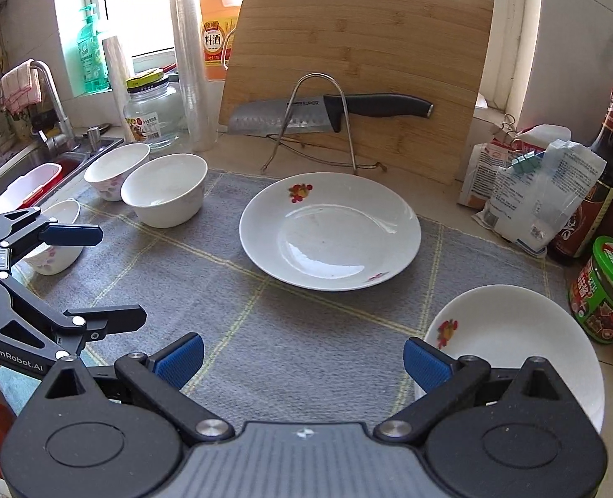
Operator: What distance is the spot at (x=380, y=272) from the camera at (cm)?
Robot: Approximately 28.3 centimeters.
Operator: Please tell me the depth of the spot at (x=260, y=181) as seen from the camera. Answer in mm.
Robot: Approximately 416 millimeters.
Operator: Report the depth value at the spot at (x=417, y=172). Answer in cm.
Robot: Approximately 33.9 centimeters.
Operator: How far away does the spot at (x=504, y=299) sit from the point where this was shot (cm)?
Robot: Approximately 23.4 centimeters.
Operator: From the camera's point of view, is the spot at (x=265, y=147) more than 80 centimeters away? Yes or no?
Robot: No.
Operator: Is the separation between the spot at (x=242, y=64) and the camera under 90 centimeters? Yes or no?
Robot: Yes.
